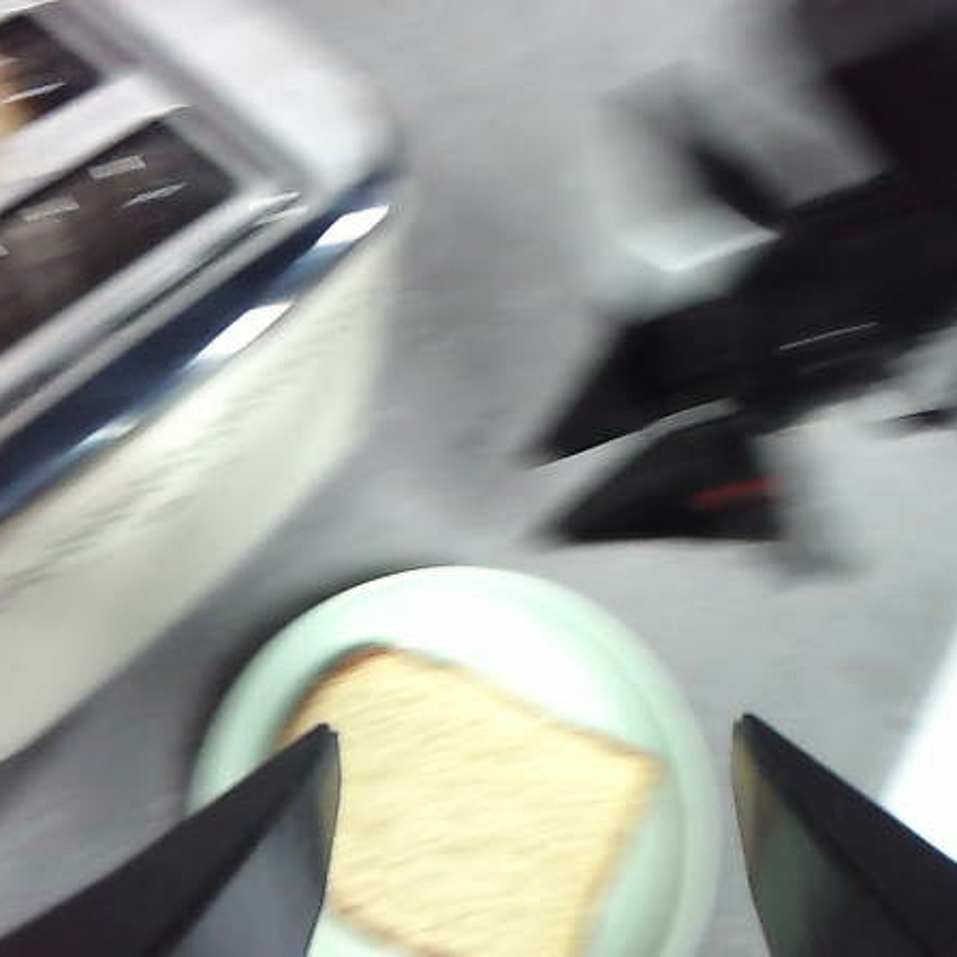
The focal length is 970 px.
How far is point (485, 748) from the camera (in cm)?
40.9
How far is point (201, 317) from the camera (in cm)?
26.6
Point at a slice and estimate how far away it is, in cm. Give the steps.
Position in the image: (488, 812)
Edges: (391, 940), (506, 692)
Span in the image = sqrt((506 - 391)**2 + (940 - 692)**2) = 273 px
Physical span ~ 10.7 cm
Distance = focal length * physical span / span in the image = 970 * 10.7 / 273 = 38.0 cm
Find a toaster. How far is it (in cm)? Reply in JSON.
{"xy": [107, 368], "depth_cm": 25.3}
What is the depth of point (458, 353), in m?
0.50
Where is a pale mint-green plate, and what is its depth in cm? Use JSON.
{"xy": [515, 629], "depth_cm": 44.6}
